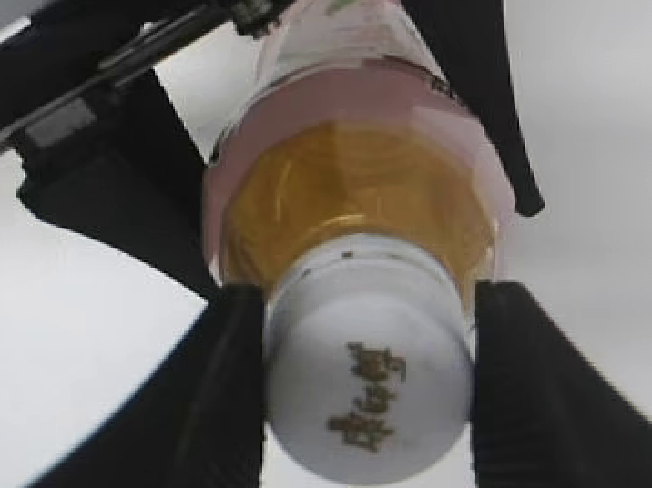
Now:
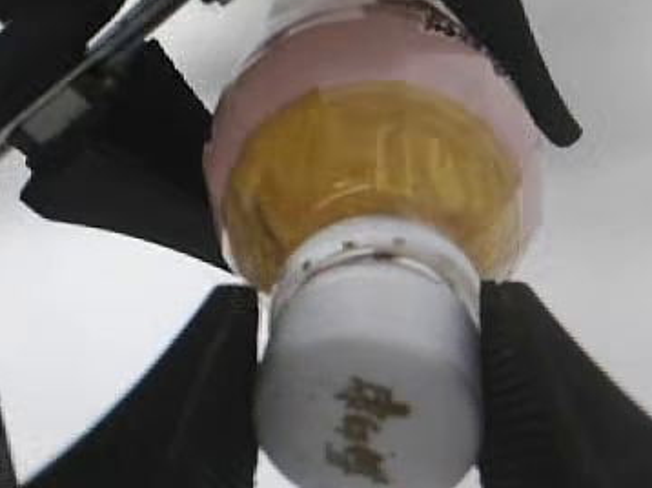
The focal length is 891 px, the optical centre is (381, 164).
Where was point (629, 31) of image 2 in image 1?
[599, 182]
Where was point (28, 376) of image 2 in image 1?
out of view
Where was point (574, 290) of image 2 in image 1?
hidden
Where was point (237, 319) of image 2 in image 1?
on the gripper
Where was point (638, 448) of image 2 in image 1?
on the gripper
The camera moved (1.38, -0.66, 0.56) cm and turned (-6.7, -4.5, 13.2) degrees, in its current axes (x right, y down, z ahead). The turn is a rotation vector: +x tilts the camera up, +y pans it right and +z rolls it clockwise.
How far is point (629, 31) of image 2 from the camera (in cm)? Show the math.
In image 1: (599, 182)
Lens distortion: small
With the camera's turn undone = (599, 182) rotated by (6.7, 4.5, -13.2) degrees = (662, 17)
Disparity in x = 662 - 629 = 33 px
Pixels from centre = 662 - 381 = 281 px
Depth = (focal length * move right - pixels from centre * move ahead) / disparity = (891 * 1.38 - 281 * 0.56) / 33 = (1229.58 - 157.36) / 33 = 1072.22 / 33 = 32.5 cm
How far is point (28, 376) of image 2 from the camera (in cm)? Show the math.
In image 1: out of view, so can't triangulate
Depth by eye ≈ 32.6 cm
